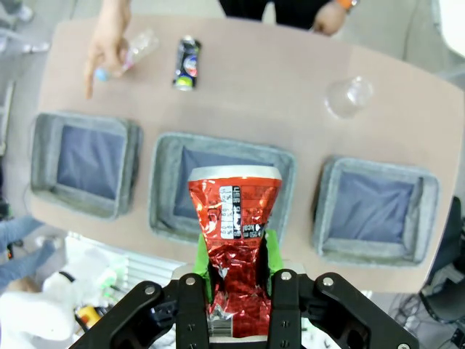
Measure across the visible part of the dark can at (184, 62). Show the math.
Real span ≈ 4.4 cm
Edges: (176, 61), (197, 64)
Span in the image = √((197 − 176)² + (64 − 61)²) = 21 px
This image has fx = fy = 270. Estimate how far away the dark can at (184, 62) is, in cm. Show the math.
Distance = focal length × real span ÷ span in the image = 270 × 4.4 ÷ 21 = 56.6 cm
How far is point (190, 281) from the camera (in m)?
0.108
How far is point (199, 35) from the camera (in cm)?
55.5
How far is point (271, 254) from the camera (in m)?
0.127
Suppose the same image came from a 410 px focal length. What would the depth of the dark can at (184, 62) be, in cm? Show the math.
Distance = focal length × real span ÷ span in the image = 410 × 4.4 ÷ 21 = 85.9 cm
